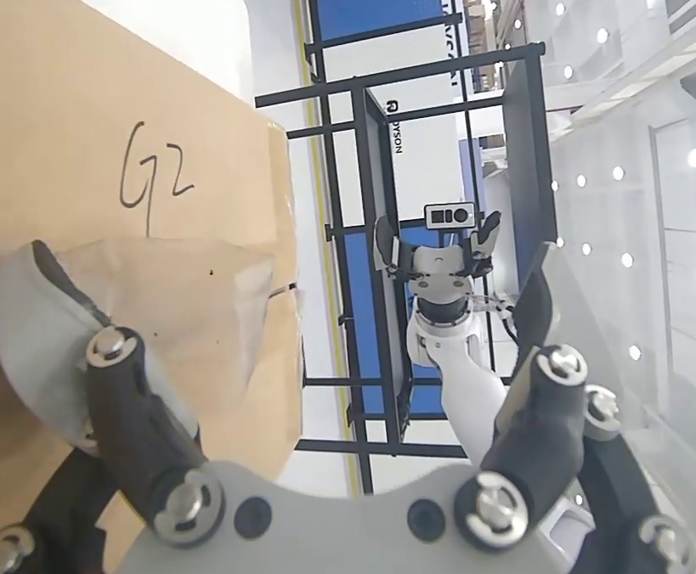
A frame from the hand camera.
I'd like to know how much farther the surface at [285, 124] is than the surface at [51, 109] from where the camera is.
a) 3772 mm b) 2494 mm
b) 2494 mm
I'd like to know how much farther the surface at [202, 190] is than the surface at [25, 101] from where the camera is.
a) 175 mm b) 90 mm
b) 90 mm
How far apart are the surface at [202, 190] and the surface at [322, 469] in real space, point to point?
a) 5234 mm b) 2921 mm
b) 2921 mm
From the camera's point of view, which is nearer: the surface at [322, 469] or the surface at [399, 546]?
a) the surface at [399, 546] b) the surface at [322, 469]
a) the surface at [399, 546]
What is the depth value of the surface at [410, 188]?
a) 1674 mm b) 2968 mm
b) 2968 mm
Estimate the distance that separates the surface at [25, 101] and the surface at [410, 188].
a) 2998 mm b) 661 mm c) 1408 mm
a) 2998 mm
